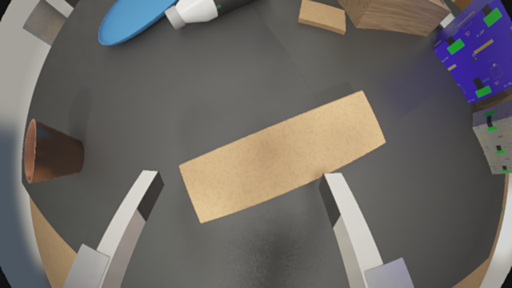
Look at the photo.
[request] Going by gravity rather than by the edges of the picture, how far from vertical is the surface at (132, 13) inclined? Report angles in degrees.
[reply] 90
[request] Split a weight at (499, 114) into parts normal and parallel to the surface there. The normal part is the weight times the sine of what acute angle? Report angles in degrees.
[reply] 0
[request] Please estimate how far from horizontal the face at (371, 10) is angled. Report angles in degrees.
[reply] 90
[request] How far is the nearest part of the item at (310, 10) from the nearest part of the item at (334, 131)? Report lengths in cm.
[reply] 9.0
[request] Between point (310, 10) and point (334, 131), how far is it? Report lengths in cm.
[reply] 15.9
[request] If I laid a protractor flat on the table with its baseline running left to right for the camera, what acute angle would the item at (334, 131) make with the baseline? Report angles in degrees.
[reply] 22
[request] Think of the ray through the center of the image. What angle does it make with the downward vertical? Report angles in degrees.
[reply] 8
